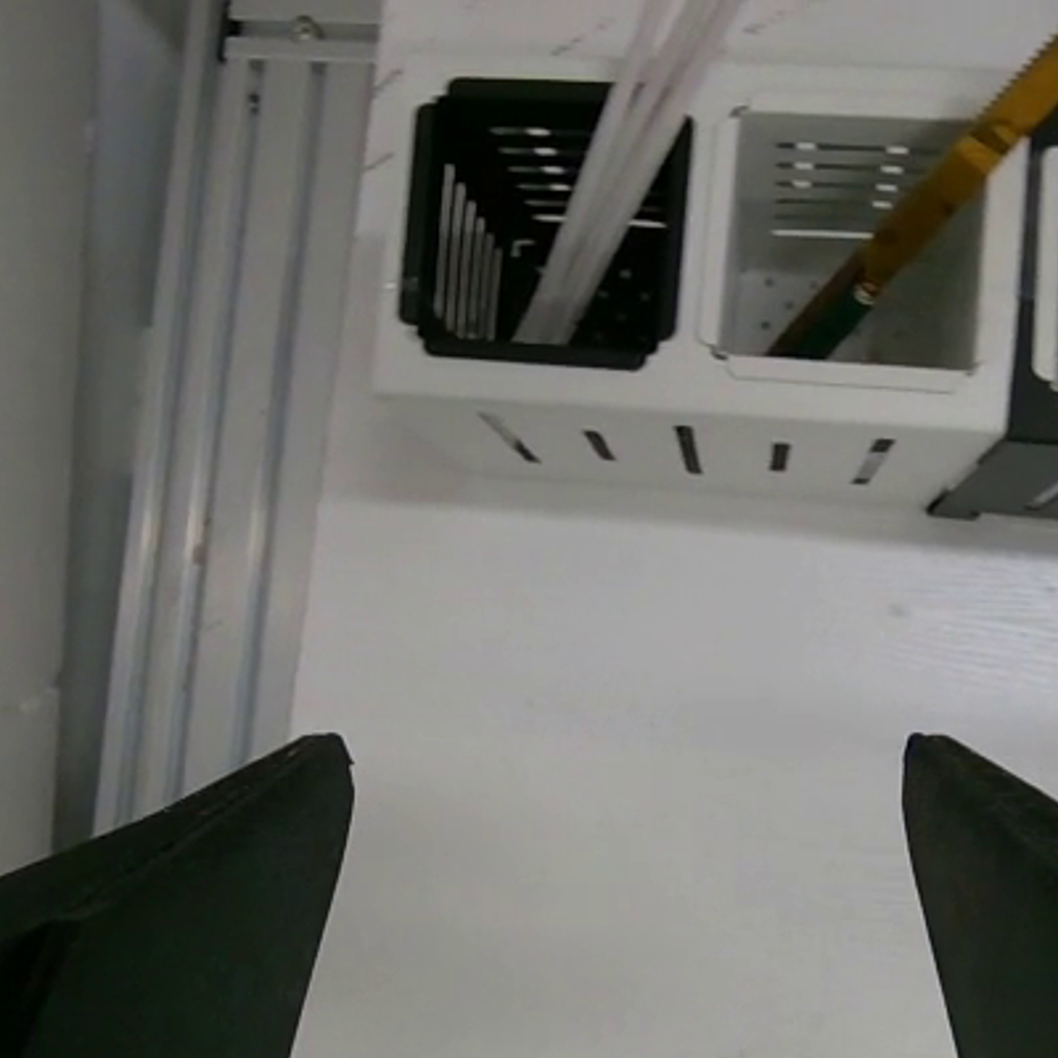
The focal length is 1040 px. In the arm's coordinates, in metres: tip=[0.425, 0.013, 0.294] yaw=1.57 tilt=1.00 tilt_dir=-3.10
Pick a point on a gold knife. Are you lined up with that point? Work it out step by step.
Gold knife: at (982, 144)
Spot straight below the gripper: (697, 753)
Error right in the image: about 0.088 m
Error up in the image: about 0.168 m
Image right, in the arm's axes = (cos(yaw), sin(yaw)) = (cos(1.57), sin(1.57)) = (0.001, 1.000)
Image up, in the arm's axes = (-sin(yaw), cos(yaw)) = (-1.000, 0.001)
Move = error right * image right + error up * image up = 0.088 * (0.001, 1.000) + 0.168 * (-1.000, 0.001) = (-0.168, 0.088) m
Goal = tip + move = (0.425, 0.013) + (-0.168, 0.088) = (0.257, 0.101) m
Distance to move = sqrt((-0.168)^2 + 0.088^2) = 0.190 m
Lined up (within 0.02 m)? 0.190 >= 0.02, so no
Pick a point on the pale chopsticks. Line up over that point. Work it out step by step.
Pale chopsticks: at (625, 128)
Spot straight below the gripper: (697, 753)
Error right in the image: about -0.013 m
Error up in the image: about 0.184 m
Image right, in the arm's axes = (cos(yaw), sin(yaw)) = (cos(1.57), sin(1.57)) = (0.001, 1.000)
Image up, in the arm's axes = (-sin(yaw), cos(yaw)) = (-1.000, 0.001)
Move = error right * image right + error up * image up = -0.013 * (0.001, 1.000) + 0.184 * (-1.000, 0.001) = (-0.184, -0.013) m
Goal = tip + move = (0.425, 0.013) + (-0.184, -0.013) = (0.241, 0.000) m
Distance to move = sqrt((-0.184)^2 + (-0.013)^2) = 0.184 m
Already lined up (within 0.02 m)? 0.184 >= 0.02, so no
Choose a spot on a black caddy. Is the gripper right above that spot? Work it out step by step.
Black caddy: at (453, 260)
Spot straight below the gripper: (697, 753)
Error right in the image: about -0.074 m
Error up in the image: about 0.164 m
Image right, in the arm's axes = (cos(yaw), sin(yaw)) = (cos(1.57), sin(1.57)) = (0.001, 1.000)
Image up, in the arm's axes = (-sin(yaw), cos(yaw)) = (-1.000, 0.001)
Move = error right * image right + error up * image up = -0.074 * (0.001, 1.000) + 0.164 * (-1.000, 0.001) = (-0.164, -0.074) m
Goal = tip + move = (0.425, 0.013) + (-0.164, -0.074) = (0.261, -0.061) m
Distance to move = sqrt((-0.164)^2 + (-0.074)^2) = 0.180 m
Lined up (within 0.02 m)? 0.180 >= 0.02, so no
